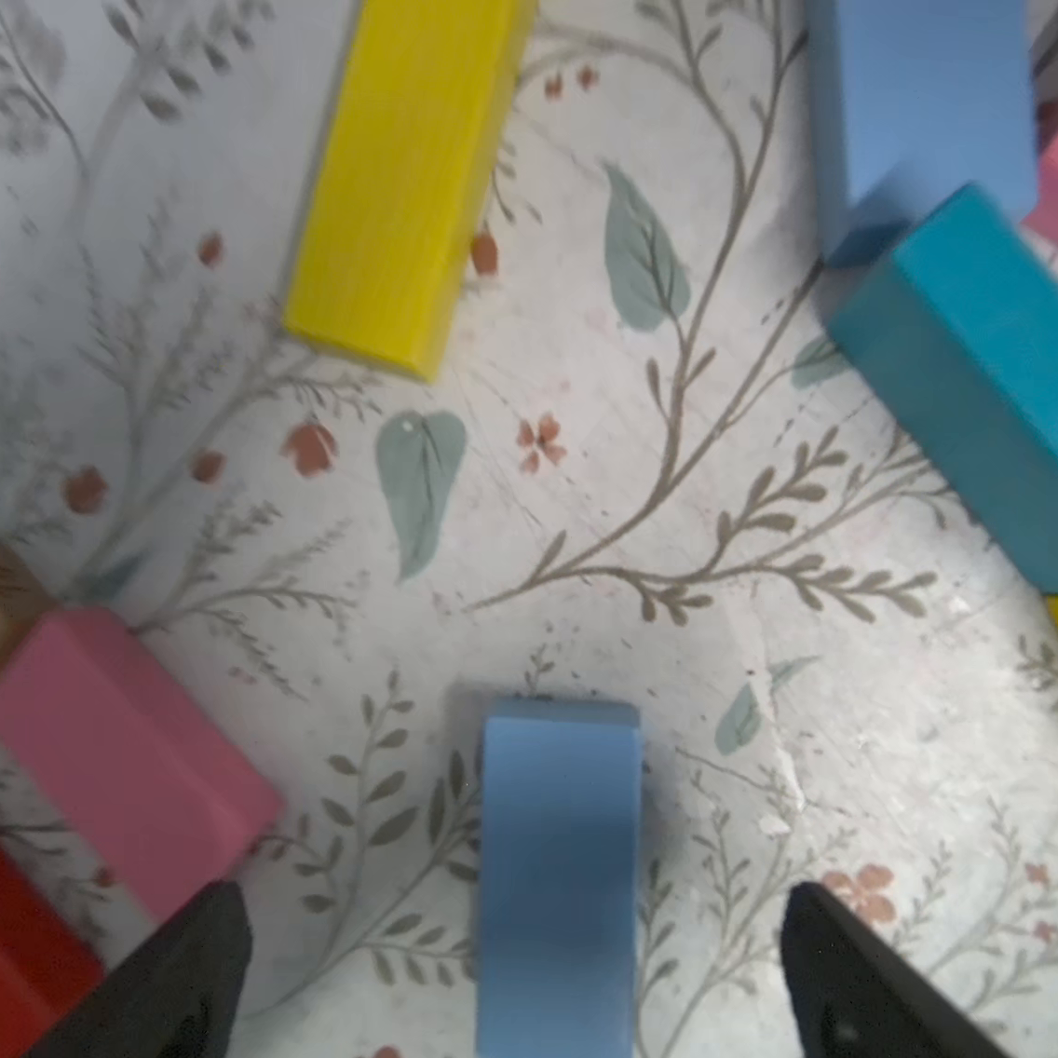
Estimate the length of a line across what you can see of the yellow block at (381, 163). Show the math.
Real size ≈ 3.1 cm
Opposite edges: (326, 148), (485, 191)
Size in the image = √((485 − 326)² + (191 − 148)²) = 165 px
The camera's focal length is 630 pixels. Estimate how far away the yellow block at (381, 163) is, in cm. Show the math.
Distance from the camera = focal length × real size / size in the image = 630 × 3.1 / 165 = 11.8 cm
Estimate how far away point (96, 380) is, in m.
0.143
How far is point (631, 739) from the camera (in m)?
0.110
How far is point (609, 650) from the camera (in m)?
0.125
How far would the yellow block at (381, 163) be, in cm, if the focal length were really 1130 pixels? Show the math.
Distance from the camera = focal length × real size / size in the image = 1130 × 3.1 / 165 = 21.2 cm
